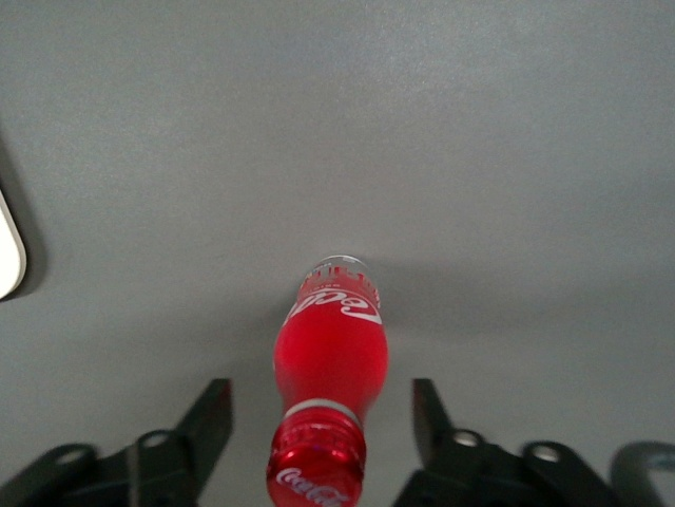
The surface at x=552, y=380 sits 30.2 centimetres from the camera.
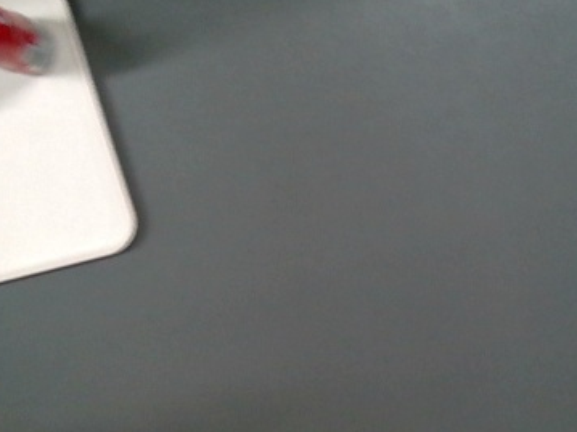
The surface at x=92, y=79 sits 63.1 centimetres from the camera.
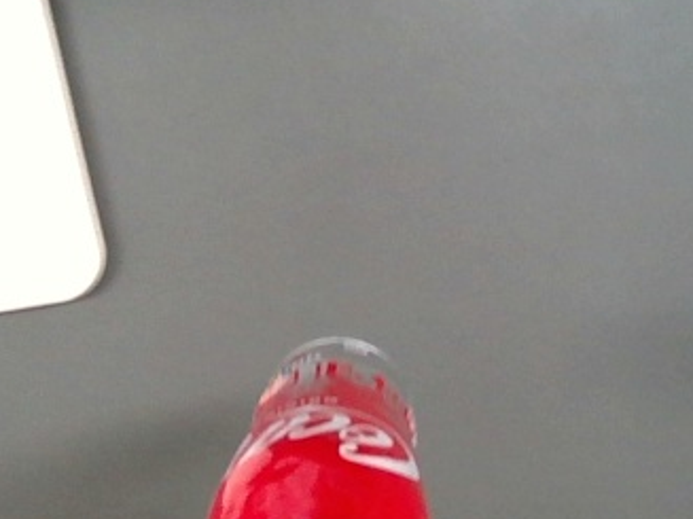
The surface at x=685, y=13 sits 55.2 centimetres from the camera.
